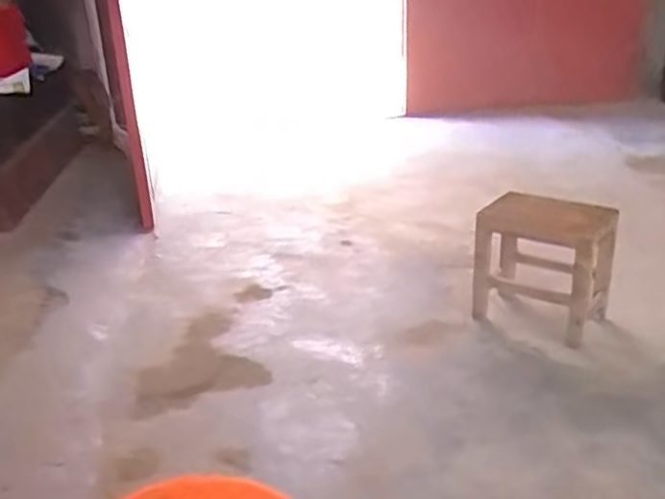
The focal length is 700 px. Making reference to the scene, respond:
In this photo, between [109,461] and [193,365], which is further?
[193,365]

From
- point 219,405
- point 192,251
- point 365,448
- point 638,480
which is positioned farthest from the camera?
point 192,251

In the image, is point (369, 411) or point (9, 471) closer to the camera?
point (9, 471)

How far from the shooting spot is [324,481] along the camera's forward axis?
1289 mm

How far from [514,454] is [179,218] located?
70.73 inches

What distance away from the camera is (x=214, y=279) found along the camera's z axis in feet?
6.889

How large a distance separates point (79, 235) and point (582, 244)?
190.7 centimetres

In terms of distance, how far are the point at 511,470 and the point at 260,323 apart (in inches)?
31.19

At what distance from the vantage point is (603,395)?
56.62 inches

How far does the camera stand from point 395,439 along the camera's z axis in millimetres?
1361

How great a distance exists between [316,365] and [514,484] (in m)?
0.548

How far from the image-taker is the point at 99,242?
2478 millimetres

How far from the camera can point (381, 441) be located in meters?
1.360

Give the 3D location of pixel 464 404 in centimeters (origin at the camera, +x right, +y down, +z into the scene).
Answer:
(27.3, 32.1, 143.9)

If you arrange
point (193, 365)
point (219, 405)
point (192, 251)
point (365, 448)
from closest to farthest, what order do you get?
point (365, 448) → point (219, 405) → point (193, 365) → point (192, 251)

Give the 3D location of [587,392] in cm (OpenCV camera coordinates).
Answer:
(52.9, 29.8, 144.1)

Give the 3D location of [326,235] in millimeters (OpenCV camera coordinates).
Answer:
(-21, -47, 2345)

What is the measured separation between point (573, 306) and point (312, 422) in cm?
64.6

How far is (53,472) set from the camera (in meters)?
1.301

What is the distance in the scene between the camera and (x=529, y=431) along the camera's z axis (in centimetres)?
134.7

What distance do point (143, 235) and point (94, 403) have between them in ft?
3.603

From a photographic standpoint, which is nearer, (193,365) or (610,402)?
(610,402)

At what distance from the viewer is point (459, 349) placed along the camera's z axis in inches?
63.69
